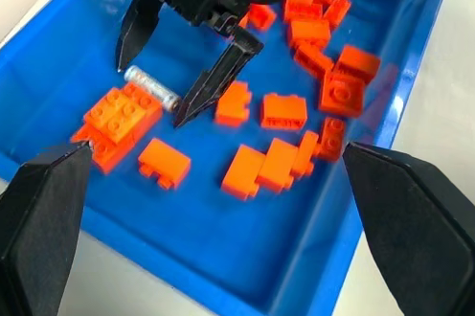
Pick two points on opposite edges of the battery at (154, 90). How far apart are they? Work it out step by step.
True span ≈ 4.5 cm
Edge pixels: (126, 69), (175, 105)
Apparent span = √((175 - 126)² + (105 - 69)²) = 61 px
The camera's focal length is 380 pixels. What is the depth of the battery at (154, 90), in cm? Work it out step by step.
Distance = focal length × true span / apparent span = 380 × 4.5 / 61 = 28.0 cm
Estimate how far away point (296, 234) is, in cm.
23.0
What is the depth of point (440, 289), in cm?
6.4
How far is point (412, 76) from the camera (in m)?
0.226
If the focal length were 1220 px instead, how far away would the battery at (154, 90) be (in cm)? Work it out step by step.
Distance = focal length × true span / apparent span = 1220 × 4.5 / 61 = 90.0 cm
